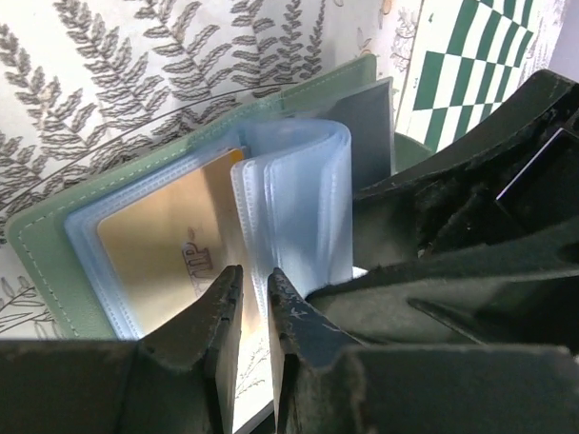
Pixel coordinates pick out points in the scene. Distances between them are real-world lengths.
If I drew a straight line from pixel x=284, y=110 to pixel x=463, y=418, how long would it be? Answer: It's about 5.5 in.
Distance of pixel x=200, y=84 from the lens? Answer: 5.1 in from the camera.
So how far away from us is pixel x=265, y=392 in this picture? Answer: That's 9.4 in.
